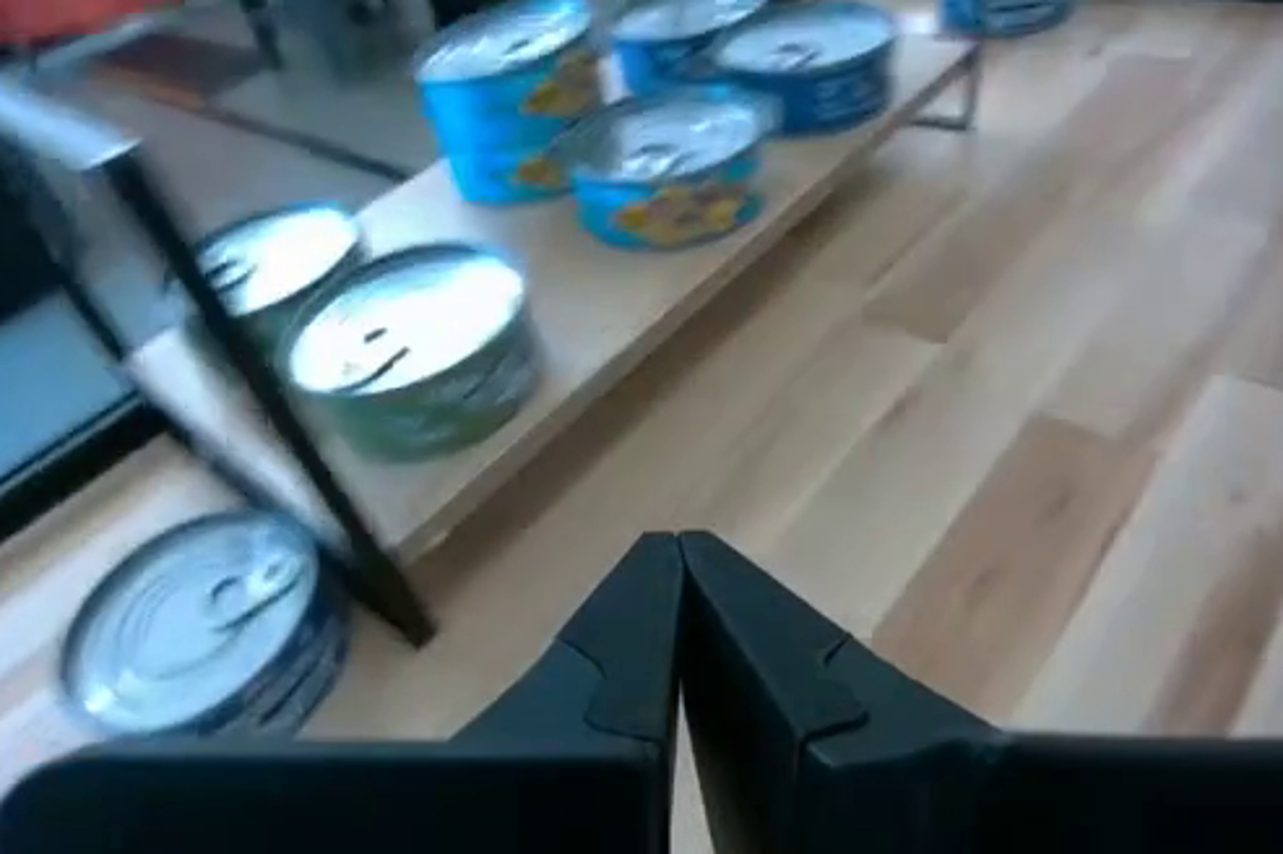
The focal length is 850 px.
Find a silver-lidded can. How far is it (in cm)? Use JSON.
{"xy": [204, 641], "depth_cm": 26.3}
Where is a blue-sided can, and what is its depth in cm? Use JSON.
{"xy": [662, 157], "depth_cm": 34.1}
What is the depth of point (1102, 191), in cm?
39.7
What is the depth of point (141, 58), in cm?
411.5
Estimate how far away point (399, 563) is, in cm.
26.6
